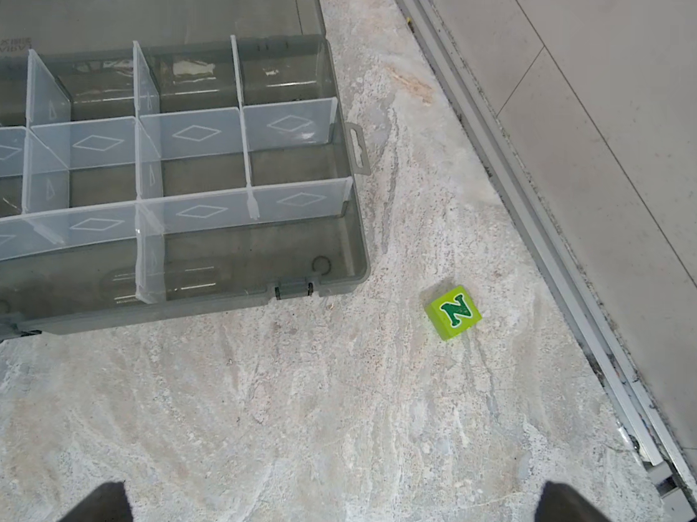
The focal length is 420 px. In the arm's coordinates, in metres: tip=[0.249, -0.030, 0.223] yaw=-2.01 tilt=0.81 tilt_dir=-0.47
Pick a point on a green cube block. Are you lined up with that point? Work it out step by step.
Green cube block: at (452, 313)
Spot straight below the gripper: (315, 454)
Gap right in the picture: about 0.103 m
Gap up in the picture: about 0.091 m
Picture right, in the arm's axes = (cos(yaw), sin(yaw)) = (cos(-2.01), sin(-2.01)) = (-0.425, -0.905)
Picture up, in the arm's axes = (-sin(yaw), cos(yaw)) = (0.905, -0.425)
Move = gap right * picture right + gap up * picture up = 0.103 * (-0.425, -0.905) + 0.091 * (0.905, -0.425) = (0.039, -0.132) m
New position = tip + move = (0.249, -0.030) + (0.039, -0.132) = (0.288, -0.162) m
Length of the move = sqrt(0.039^2 + (-0.132)^2) = 0.138 m
Lined up (within 0.02 m)? 0.138 >= 0.02, so no
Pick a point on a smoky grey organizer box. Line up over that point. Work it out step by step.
Smoky grey organizer box: at (103, 87)
Spot straight below the gripper: (315, 454)
Gap right in the picture: about -0.189 m
Gap up in the picture: about 0.280 m
Picture right, in the arm's axes = (cos(yaw), sin(yaw)) = (cos(-2.01), sin(-2.01)) = (-0.425, -0.905)
Picture up, in the arm's axes = (-sin(yaw), cos(yaw)) = (0.905, -0.425)
Move = gap right * picture right + gap up * picture up = -0.189 * (-0.425, -0.905) + 0.280 * (0.905, -0.425) = (0.334, 0.052) m
New position = tip + move = (0.249, -0.030) + (0.334, 0.052) = (0.583, 0.022) m
Length of the move = sqrt(0.334^2 + 0.052^2) = 0.338 m
Lined up already (within 0.02 m)? 0.338 >= 0.02, so no
